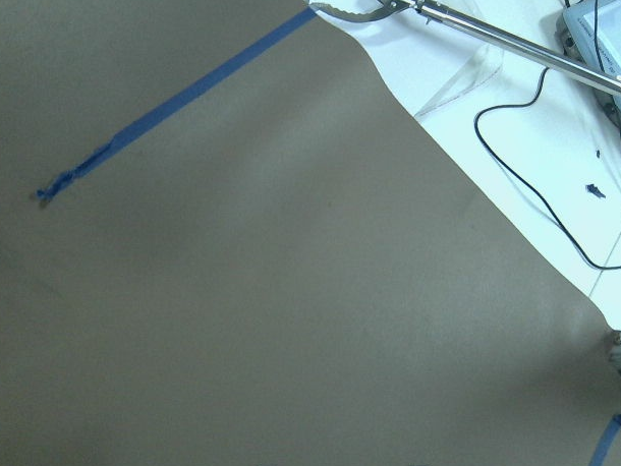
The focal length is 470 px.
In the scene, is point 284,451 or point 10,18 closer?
point 284,451

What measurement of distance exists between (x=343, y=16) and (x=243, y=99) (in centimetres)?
24.3

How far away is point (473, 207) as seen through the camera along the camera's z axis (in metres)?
0.388

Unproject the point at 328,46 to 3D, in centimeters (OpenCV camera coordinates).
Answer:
(1.4, -15.1, 38.4)

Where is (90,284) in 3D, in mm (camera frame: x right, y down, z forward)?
(-124, 29, 267)

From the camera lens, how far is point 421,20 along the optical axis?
0.579 meters

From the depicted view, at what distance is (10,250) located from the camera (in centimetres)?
25.8

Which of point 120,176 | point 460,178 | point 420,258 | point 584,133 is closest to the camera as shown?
point 120,176

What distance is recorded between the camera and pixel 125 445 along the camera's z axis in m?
0.248

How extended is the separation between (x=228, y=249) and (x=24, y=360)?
0.410ft

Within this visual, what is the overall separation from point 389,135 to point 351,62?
2.68 inches

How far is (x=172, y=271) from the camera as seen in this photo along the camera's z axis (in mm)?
286

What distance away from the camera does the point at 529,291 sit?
38.1 cm

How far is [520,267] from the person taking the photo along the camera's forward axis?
385 mm

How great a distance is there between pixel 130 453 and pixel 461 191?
300 mm

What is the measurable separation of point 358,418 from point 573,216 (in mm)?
432

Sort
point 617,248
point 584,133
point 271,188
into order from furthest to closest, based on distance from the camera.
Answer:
point 584,133
point 617,248
point 271,188

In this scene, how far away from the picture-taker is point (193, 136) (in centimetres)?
31.8

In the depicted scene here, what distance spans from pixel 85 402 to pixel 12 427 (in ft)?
0.111

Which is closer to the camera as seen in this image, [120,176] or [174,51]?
[120,176]

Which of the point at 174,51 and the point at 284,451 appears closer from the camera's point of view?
the point at 284,451

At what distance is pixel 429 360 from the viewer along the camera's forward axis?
12.95 inches

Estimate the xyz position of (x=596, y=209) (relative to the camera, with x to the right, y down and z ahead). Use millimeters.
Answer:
(363, -30, 602)
